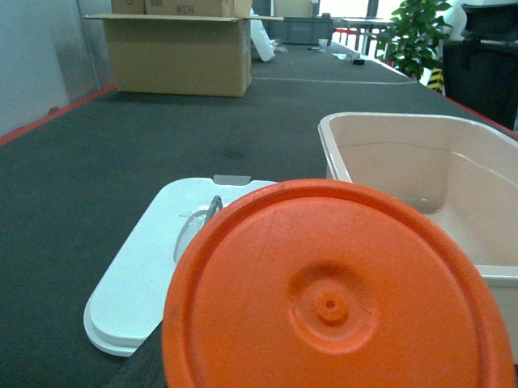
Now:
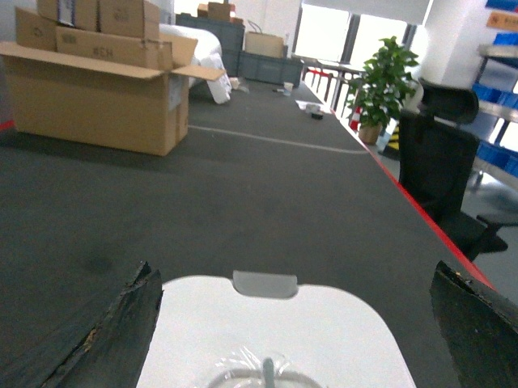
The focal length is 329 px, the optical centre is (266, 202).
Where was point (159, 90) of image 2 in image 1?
[235, 35]
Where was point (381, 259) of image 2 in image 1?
hidden
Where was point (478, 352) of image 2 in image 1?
on the gripper
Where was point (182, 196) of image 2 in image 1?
[271, 118]
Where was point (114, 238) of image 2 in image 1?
[235, 142]
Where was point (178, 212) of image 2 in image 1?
[274, 126]
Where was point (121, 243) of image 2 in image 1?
[241, 144]
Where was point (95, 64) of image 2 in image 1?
[184, 16]
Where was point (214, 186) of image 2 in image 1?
[292, 111]
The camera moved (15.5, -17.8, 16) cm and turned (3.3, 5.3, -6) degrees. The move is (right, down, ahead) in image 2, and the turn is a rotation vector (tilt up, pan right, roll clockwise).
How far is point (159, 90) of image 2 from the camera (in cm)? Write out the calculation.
Same point in image 1: (235, 35)
Lens distortion: small
Without the rotation = (235, 35) rotated by (-3.3, -5.3, 6) degrees = (222, 53)
Parallax in x = 222 − 159 = 63 px
Pixels from centre = 222 − 266 = -44 px
Depth = (focal length × move right − pixels from centre × move ahead) ÷ parallax = (329 × 15.5 − (-44) × 16) ÷ 63 = (5099.5 − (-704)) ÷ 63 = 5803.5 ÷ 63 = 92.1 cm
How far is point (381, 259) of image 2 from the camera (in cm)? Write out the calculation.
Same point in image 1: hidden, so can't triangulate
Estimated depth ≈ 70.6 cm
